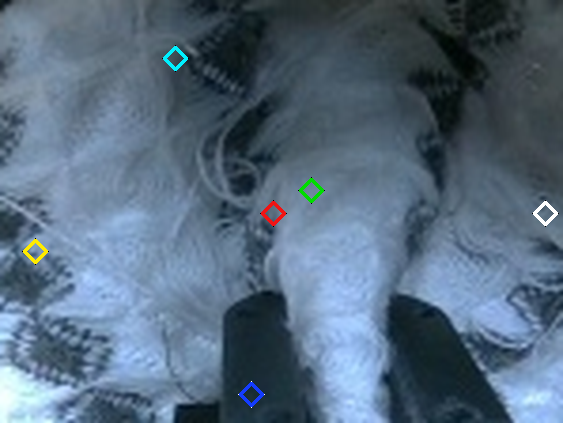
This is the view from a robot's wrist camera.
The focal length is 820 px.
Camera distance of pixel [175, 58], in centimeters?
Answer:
10.2
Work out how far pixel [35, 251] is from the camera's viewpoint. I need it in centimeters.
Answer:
9.4
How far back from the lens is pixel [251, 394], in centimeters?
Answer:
7.6
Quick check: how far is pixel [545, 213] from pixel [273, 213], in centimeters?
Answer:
3.7
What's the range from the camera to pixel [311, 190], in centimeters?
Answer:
9.9
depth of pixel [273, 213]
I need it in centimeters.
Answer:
9.9
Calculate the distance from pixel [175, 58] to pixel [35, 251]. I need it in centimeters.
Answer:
2.9
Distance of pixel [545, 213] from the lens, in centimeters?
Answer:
11.0
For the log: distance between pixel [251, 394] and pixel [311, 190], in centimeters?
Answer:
3.1
